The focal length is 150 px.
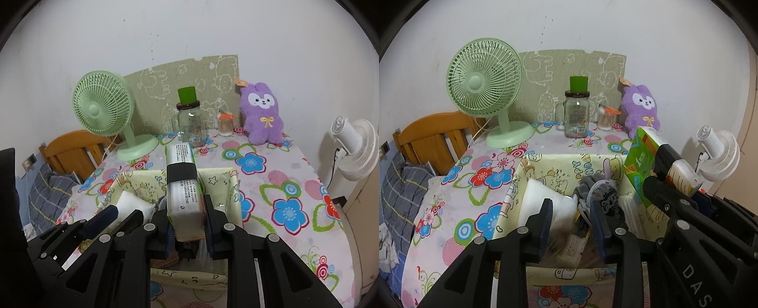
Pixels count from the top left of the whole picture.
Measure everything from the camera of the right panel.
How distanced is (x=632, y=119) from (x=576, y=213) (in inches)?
15.14

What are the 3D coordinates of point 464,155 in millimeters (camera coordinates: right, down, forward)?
(-342, -34, 379)

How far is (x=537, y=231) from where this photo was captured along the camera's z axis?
79 millimetres

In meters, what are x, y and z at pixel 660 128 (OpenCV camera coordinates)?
(0.418, -0.172, 0.565)

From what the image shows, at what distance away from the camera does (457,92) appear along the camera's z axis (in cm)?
24.7

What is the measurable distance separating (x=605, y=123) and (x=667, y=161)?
0.417 m

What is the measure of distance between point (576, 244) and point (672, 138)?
0.724 meters

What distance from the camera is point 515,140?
41.1 cm

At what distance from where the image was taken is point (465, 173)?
0.311m

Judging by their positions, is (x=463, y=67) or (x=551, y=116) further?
(x=551, y=116)

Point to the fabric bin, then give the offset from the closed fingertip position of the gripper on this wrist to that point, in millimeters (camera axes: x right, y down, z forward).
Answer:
(559,166), offset (-14, -34, 72)

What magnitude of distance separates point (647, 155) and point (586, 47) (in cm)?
47.2

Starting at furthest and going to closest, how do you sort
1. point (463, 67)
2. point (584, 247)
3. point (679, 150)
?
point (679, 150) > point (463, 67) > point (584, 247)

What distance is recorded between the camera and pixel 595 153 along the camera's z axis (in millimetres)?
379

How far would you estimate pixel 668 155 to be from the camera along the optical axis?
88 millimetres

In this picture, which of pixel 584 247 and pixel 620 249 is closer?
pixel 620 249

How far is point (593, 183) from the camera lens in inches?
7.25

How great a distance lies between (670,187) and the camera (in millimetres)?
83
